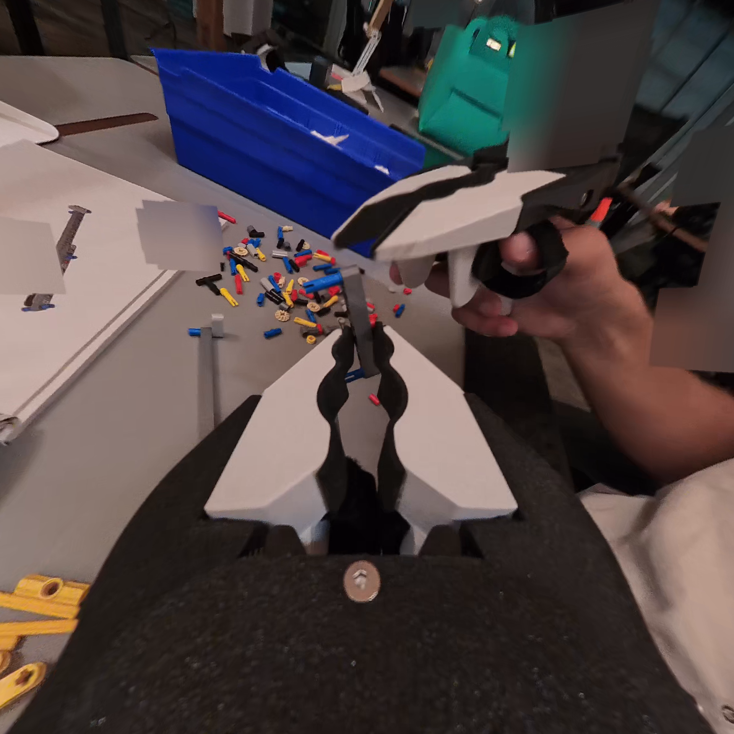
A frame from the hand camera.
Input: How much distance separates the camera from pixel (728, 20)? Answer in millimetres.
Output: Approx. 4034 mm.
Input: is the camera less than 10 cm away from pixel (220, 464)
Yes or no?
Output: Yes.
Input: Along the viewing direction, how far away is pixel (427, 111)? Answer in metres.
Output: Approx. 1.025 m.
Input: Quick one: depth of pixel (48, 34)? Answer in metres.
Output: Approx. 2.066 m.
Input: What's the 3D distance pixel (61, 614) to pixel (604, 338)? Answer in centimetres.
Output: Approx. 34.9 cm.
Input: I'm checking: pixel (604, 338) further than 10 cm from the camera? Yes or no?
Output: Yes.
